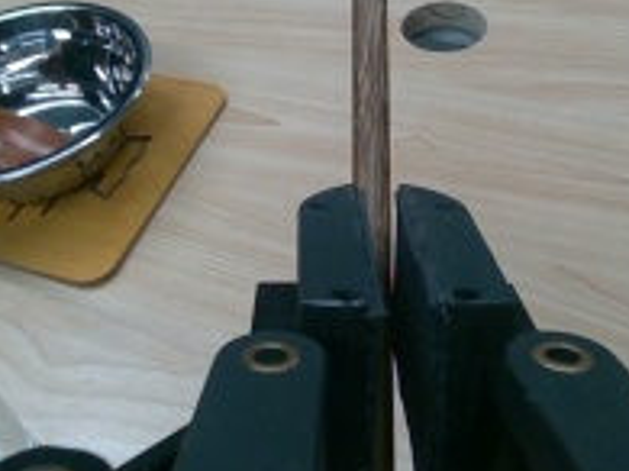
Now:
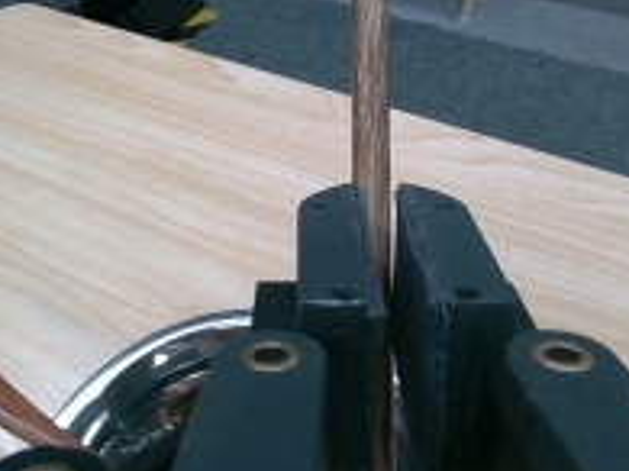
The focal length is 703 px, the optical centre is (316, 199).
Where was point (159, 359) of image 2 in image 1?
out of view
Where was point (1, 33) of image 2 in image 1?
out of view
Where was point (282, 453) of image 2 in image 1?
on the gripper
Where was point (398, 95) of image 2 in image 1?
hidden
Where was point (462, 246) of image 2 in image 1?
on the gripper
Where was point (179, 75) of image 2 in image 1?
out of view
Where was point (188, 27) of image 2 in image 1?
out of view
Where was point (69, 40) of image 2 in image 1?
out of view
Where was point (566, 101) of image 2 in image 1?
out of view
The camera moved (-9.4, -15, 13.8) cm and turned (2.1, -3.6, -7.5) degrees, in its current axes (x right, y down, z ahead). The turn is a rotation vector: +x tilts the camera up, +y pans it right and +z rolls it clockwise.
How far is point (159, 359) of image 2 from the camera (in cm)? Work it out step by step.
Match in image 1: out of view, so can't triangulate
Depth by eye ≈ 24.8 cm
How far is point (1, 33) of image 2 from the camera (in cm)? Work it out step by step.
Match in image 1: out of view, so can't triangulate
Depth by eye ≈ 49.1 cm
